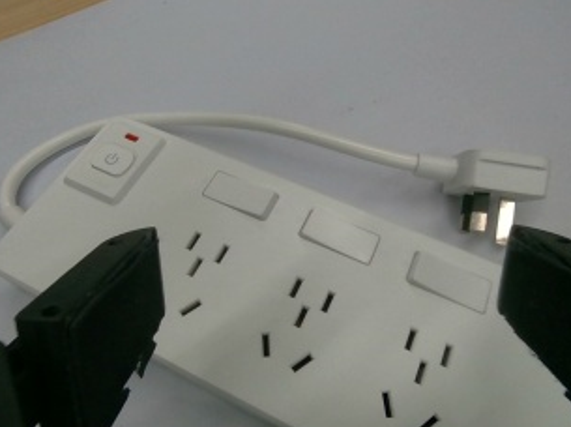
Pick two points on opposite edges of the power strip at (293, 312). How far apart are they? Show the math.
Physical size ≈ 8.4 cm
Edge pixels: (254, 411), (338, 203)
Apparent size = √((338 - 254)² + (411 - 203)²) = 224 px
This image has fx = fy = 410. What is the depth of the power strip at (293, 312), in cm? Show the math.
Depth = focal length · physical size / apparent size = 410 · 8.4 / 224 = 15.4 cm
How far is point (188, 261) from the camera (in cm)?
15.5
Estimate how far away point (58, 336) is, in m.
0.062
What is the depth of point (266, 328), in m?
0.143
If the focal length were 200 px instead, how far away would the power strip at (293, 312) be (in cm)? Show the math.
Depth = focal length · physical size / apparent size = 200 · 8.4 / 224 = 7.5 cm
